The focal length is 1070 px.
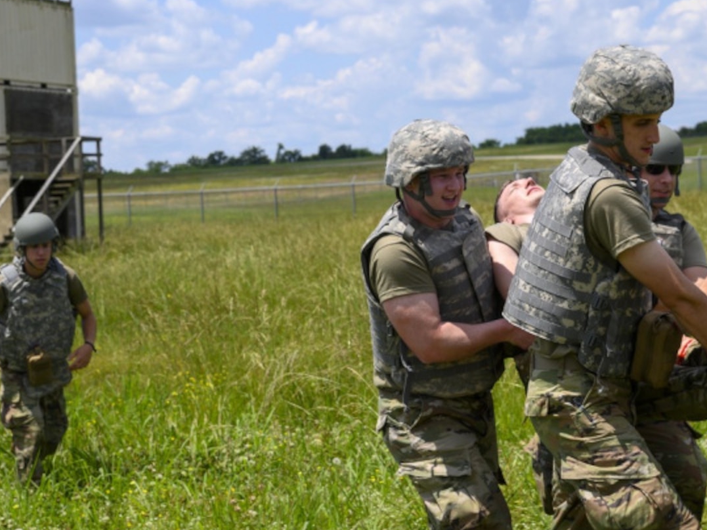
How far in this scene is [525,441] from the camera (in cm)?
609

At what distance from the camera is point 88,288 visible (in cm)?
1236

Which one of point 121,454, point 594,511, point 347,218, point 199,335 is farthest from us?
point 347,218

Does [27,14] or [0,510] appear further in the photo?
[27,14]

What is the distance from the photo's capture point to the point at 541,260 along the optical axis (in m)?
3.31

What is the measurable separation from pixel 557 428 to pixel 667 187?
1631mm

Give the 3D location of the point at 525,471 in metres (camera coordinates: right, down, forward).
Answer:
(0.89, 1.07, 5.59)

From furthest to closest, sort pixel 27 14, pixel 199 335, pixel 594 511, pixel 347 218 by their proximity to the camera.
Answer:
pixel 27 14 → pixel 347 218 → pixel 199 335 → pixel 594 511

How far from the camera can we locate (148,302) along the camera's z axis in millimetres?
10917

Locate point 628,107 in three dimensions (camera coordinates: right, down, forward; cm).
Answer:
(82, -47, 318)

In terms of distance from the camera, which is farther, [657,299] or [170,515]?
[170,515]

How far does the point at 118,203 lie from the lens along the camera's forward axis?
66.9 meters

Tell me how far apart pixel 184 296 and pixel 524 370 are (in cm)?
696

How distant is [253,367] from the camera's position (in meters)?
7.43

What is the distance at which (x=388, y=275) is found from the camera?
11.8 ft

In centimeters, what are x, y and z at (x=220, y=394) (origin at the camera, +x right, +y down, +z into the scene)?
(-87, 85, 708)

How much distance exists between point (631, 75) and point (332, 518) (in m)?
2.77

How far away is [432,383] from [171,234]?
68.6 feet

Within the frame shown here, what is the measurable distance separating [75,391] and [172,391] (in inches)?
39.7

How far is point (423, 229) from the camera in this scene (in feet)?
12.2

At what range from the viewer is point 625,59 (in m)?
3.19

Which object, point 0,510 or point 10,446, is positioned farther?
point 10,446

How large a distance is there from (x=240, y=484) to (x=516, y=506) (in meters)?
1.46
